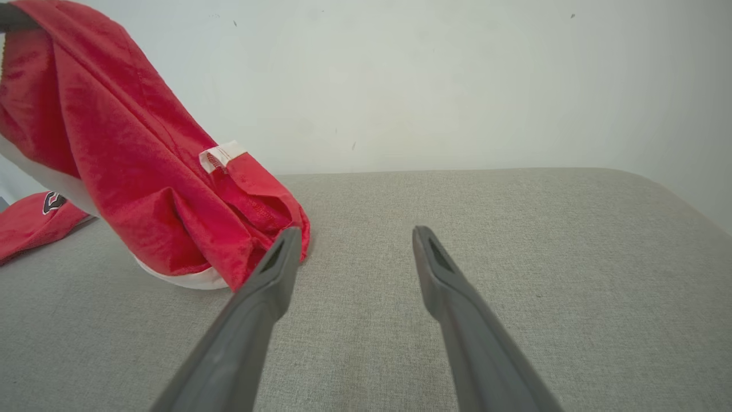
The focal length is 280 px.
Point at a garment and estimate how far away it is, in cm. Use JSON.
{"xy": [142, 172], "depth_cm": 21.0}
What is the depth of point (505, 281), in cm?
24.5
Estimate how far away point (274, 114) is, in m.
0.564
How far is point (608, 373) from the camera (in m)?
0.180
